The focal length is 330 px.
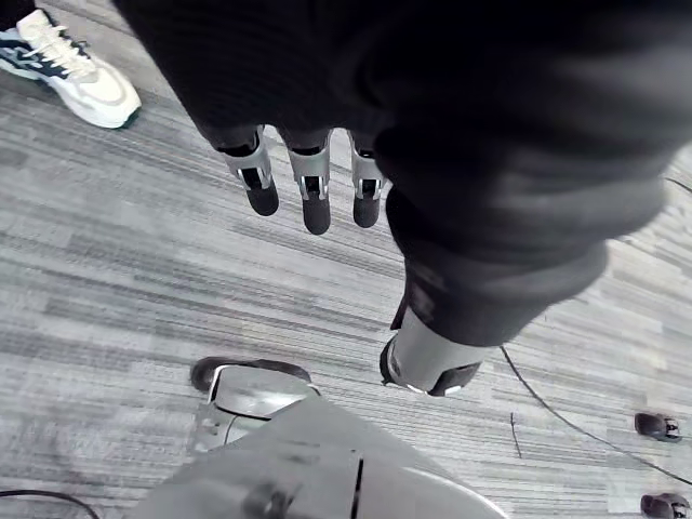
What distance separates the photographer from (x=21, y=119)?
1.595 feet

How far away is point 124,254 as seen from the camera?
51.1 cm

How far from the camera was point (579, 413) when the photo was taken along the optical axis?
0.797 metres

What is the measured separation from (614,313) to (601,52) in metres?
1.104

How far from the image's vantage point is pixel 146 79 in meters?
0.563

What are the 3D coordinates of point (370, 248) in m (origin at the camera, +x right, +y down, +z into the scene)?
(0.030, -0.049, 0.663)

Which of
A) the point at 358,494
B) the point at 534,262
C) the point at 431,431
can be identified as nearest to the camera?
the point at 534,262

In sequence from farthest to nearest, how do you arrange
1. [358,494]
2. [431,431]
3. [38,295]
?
1. [431,431]
2. [38,295]
3. [358,494]

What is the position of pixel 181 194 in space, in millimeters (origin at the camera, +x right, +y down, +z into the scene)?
(-295, -133, 553)

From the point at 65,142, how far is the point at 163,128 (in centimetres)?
14.2

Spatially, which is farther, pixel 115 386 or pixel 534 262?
pixel 115 386

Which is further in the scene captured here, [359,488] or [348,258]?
[348,258]

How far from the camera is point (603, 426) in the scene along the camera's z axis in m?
0.818

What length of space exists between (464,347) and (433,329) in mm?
13

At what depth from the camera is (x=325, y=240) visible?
0.632 meters

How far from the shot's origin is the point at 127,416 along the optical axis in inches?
18.62

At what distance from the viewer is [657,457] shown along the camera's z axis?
2.841ft

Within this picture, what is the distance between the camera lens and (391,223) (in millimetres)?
77

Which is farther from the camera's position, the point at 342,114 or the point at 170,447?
the point at 170,447

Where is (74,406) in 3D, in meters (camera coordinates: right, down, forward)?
(-0.392, 0.185, 0.455)

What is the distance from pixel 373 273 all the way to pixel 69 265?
0.491m

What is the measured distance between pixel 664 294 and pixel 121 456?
139.2 centimetres

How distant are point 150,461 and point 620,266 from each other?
46.76 inches
